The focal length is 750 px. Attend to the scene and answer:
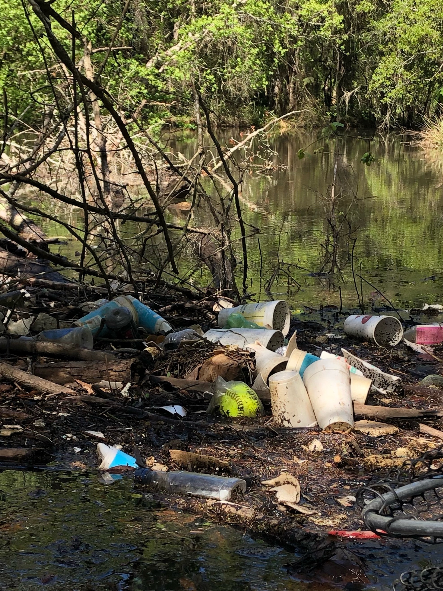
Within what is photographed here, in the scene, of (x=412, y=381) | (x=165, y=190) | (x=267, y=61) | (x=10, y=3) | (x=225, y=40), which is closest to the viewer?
(x=412, y=381)

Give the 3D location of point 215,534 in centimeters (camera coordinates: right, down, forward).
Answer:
(-2, 99, 309)

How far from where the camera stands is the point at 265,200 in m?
15.4

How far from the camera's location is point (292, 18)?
2762 centimetres

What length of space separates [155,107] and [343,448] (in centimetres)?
1635

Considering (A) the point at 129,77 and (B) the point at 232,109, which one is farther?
(B) the point at 232,109

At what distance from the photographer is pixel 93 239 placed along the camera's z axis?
11.2m

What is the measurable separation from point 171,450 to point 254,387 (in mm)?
1072

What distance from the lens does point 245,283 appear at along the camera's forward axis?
7844mm

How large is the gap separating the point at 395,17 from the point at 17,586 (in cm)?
3122

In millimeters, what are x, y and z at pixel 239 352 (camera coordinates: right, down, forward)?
(122, 389, 5086)

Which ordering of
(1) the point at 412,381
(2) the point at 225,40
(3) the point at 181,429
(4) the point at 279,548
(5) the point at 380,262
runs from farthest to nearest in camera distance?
(2) the point at 225,40 → (5) the point at 380,262 → (1) the point at 412,381 → (3) the point at 181,429 → (4) the point at 279,548

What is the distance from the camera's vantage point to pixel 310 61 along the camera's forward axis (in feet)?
110

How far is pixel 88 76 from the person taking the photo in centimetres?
1090

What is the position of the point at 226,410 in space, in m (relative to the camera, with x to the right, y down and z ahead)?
(0.03, 0.70, 4.54)

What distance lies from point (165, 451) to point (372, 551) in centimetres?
137

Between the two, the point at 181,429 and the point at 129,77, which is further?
the point at 129,77

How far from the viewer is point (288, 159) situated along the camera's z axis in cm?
2313

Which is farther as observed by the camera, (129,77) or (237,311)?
(129,77)

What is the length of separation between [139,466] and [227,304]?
301 cm

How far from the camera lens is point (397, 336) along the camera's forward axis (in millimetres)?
6151

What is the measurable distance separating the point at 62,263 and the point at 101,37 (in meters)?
16.1

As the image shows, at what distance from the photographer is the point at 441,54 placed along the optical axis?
94.9ft
